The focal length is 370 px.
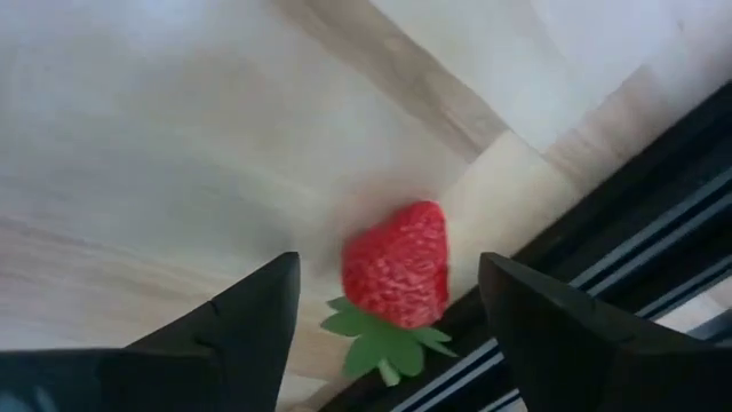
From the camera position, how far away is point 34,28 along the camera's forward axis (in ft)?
0.21

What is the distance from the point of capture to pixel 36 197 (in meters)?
0.09

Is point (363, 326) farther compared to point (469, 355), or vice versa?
point (469, 355)

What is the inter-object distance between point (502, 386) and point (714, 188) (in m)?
0.12

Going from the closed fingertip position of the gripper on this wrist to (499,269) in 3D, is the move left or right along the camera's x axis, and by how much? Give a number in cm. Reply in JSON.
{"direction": "right", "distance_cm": 2.4}

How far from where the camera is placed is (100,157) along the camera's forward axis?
8.3cm

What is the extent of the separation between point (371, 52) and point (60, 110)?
65 millimetres

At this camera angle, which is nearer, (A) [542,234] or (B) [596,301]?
(B) [596,301]

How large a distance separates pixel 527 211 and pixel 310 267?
7.5 centimetres

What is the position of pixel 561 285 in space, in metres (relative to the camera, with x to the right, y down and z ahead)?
(0.045, 0.018, 0.084)

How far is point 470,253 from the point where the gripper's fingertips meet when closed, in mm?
37

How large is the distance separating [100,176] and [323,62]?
58mm

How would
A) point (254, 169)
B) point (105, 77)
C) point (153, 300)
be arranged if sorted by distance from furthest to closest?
point (153, 300) > point (254, 169) > point (105, 77)

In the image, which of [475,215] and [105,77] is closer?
[105,77]

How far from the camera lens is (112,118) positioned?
78 mm

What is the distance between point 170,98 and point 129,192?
2.8cm

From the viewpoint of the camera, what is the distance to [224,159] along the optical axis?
90mm

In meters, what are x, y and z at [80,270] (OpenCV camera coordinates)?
(-0.078, 0.018, 0.101)

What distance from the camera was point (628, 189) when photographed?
4.65 inches

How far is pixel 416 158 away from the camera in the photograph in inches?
3.99

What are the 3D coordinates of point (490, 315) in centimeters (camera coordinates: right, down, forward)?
(3.4, 3.0, 10.0)

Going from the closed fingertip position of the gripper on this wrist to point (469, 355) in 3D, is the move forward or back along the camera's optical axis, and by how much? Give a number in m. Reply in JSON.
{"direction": "forward", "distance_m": 0.032}

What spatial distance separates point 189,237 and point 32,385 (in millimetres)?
70

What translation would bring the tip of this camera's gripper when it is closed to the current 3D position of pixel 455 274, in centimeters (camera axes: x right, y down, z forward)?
(2.4, 0.7, 3.0)

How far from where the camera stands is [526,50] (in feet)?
0.29

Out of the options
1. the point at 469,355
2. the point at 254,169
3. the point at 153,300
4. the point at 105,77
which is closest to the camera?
the point at 105,77

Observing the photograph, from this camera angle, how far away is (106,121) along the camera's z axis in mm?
78
